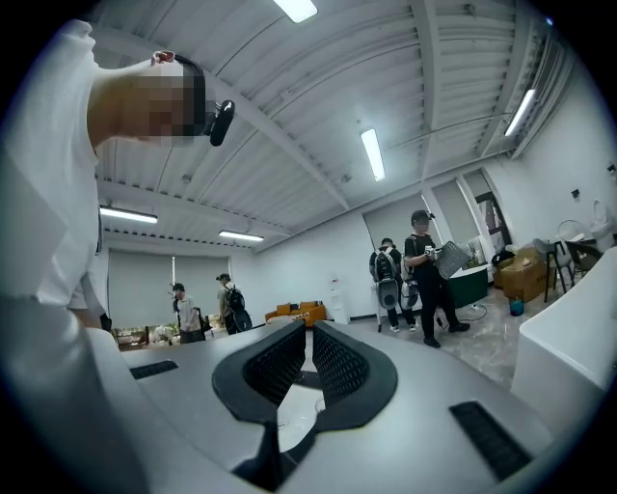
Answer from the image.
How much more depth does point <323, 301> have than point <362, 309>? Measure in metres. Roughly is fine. about 0.5 m
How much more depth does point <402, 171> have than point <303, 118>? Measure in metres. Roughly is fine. about 1.3 m
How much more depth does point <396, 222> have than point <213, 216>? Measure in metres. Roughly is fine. about 0.7 m
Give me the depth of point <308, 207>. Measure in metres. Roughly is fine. about 3.4 m
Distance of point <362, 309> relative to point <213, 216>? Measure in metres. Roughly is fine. about 3.8 m
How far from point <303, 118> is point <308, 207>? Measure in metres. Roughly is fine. about 2.1 m
